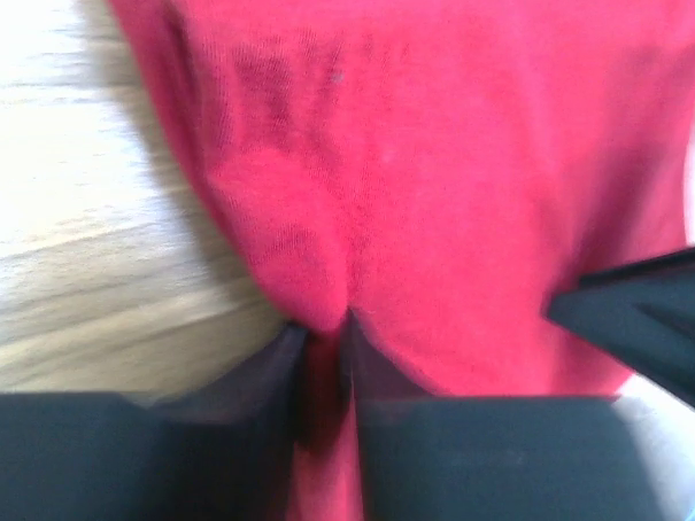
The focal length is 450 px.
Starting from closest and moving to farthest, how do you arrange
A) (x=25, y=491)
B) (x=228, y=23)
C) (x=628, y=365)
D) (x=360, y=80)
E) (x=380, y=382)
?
(x=25, y=491) < (x=380, y=382) < (x=228, y=23) < (x=360, y=80) < (x=628, y=365)

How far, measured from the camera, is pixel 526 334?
205 mm

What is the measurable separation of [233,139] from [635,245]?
22.4cm

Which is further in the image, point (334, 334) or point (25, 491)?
point (334, 334)

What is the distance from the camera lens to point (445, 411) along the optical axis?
32 millimetres

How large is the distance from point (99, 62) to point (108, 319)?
0.06 metres

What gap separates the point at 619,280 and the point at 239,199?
163 mm

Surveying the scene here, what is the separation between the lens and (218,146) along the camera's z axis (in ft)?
0.40

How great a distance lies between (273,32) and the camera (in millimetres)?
122

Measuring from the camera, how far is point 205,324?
0.13 m

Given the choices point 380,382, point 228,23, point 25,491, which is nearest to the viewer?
point 25,491

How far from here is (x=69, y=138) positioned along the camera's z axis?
4.12 inches

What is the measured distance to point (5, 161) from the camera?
3.88 inches

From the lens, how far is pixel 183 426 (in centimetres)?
3.9

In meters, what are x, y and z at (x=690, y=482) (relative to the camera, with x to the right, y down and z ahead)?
(0.337, 0.218, 0.441)

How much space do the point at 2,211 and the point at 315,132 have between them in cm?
8.2

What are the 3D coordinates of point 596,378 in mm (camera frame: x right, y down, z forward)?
(134, 63, 241)

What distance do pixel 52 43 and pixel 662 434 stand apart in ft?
1.55

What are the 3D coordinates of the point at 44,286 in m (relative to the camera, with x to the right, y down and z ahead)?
(-0.073, 0.006, 0.107)

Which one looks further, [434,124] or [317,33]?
[434,124]

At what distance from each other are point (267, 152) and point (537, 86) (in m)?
0.12

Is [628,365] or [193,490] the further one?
[628,365]

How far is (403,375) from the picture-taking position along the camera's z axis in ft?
0.29
